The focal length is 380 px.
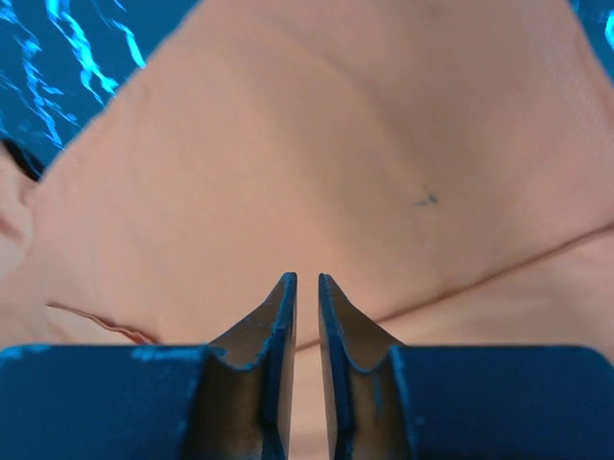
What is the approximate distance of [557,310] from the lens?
207 millimetres

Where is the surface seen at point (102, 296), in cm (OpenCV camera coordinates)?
(-19.7, 5.9, 35.1)

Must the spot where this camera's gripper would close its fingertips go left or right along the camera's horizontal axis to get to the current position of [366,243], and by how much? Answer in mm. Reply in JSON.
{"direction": "right", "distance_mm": 37}

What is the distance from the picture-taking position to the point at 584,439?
0.097ft

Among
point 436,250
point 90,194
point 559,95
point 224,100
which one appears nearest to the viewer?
point 559,95

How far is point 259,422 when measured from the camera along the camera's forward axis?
59 mm

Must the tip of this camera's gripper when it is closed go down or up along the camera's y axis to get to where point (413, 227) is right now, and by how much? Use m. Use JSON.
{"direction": "up", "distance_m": 0.023}

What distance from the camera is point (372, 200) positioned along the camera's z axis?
0.749 ft

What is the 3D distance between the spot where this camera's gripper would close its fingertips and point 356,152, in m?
0.105

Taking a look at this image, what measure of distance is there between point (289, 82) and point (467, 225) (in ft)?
0.443

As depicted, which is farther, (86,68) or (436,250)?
(86,68)

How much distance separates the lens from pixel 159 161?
0.921ft

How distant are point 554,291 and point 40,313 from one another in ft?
1.541

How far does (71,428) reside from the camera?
3.0 cm

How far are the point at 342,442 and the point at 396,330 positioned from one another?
0.596 feet

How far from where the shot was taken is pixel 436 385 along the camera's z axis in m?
0.032

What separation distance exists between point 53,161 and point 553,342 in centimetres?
40.1

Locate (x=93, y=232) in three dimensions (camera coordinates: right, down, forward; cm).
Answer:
(-19.3, -0.2, 33.1)

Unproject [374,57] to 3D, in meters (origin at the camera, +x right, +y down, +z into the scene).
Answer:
(0.035, -0.097, 0.205)

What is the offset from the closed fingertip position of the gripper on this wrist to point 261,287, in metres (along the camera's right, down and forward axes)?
(-0.035, 0.020, 0.129)

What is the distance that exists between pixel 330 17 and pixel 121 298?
0.290m

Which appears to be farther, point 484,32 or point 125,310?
point 125,310

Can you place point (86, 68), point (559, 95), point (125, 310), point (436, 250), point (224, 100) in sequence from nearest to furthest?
point (559, 95) < point (436, 250) < point (224, 100) < point (86, 68) < point (125, 310)

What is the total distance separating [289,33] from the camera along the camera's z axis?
21.9cm

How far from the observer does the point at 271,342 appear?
0.083 m

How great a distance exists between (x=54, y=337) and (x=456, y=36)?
0.463 m

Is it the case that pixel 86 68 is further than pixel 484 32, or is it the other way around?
pixel 86 68
